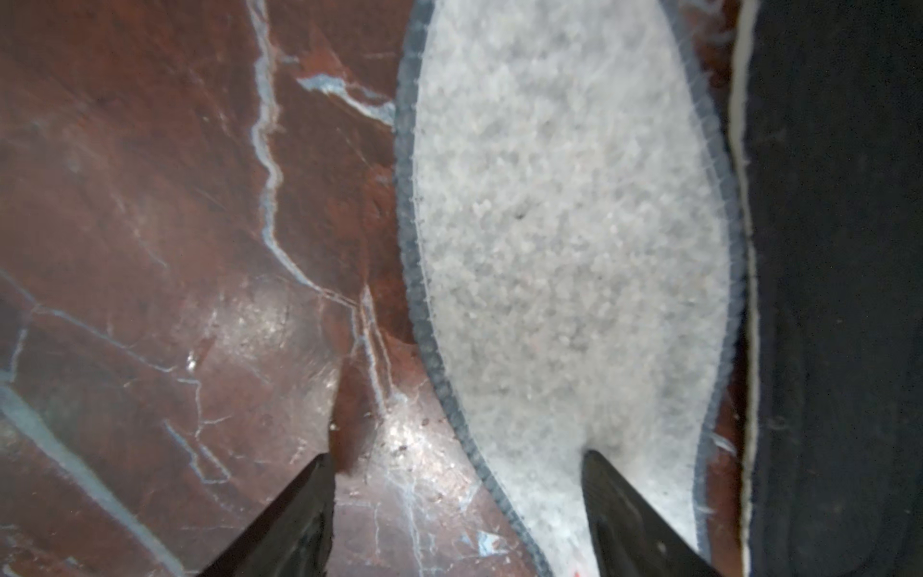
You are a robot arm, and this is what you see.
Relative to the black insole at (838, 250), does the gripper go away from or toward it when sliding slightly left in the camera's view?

away from

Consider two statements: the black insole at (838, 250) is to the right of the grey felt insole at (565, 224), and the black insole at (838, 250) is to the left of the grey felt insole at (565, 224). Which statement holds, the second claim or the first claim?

the first claim

